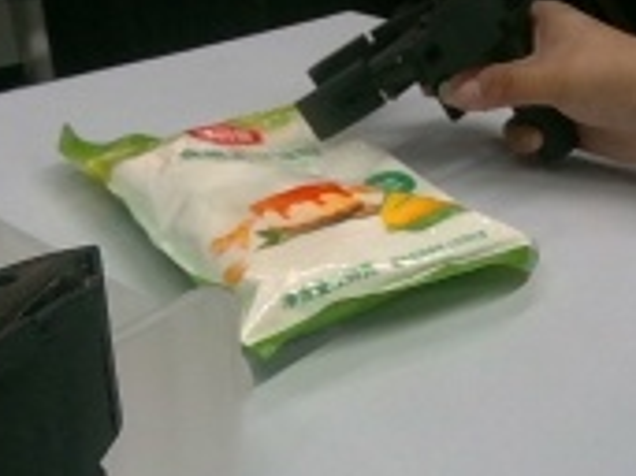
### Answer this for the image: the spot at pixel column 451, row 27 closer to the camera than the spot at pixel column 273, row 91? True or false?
True.

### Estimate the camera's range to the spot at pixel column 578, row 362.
The spot at pixel column 578, row 362 sits 29.3 cm from the camera.

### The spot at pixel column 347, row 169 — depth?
The camera is separated from the spot at pixel column 347, row 169 by 39.1 cm.

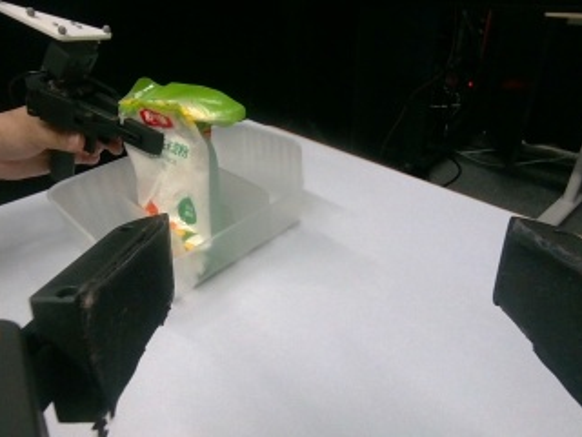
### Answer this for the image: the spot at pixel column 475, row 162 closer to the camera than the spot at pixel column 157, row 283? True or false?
False.

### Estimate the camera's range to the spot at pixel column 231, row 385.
The spot at pixel column 231, row 385 sits 29.7 cm from the camera.

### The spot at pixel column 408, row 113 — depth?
The camera is separated from the spot at pixel column 408, row 113 by 167.1 cm.

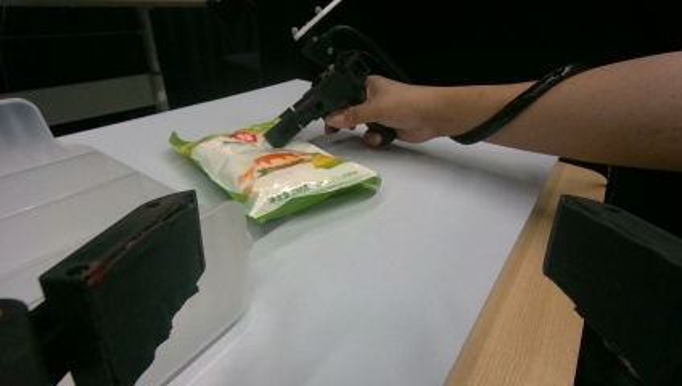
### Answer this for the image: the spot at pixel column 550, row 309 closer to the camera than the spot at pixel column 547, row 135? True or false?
True.

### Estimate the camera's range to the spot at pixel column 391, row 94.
The spot at pixel column 391, row 94 sits 39.2 cm from the camera.

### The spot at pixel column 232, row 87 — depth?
The camera is separated from the spot at pixel column 232, row 87 by 250.2 cm.

